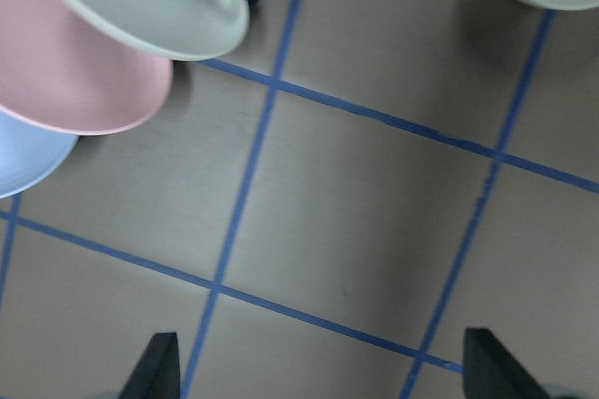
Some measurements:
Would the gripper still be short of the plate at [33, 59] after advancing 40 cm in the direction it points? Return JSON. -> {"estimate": false}
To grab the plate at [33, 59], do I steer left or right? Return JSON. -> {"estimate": "left"}
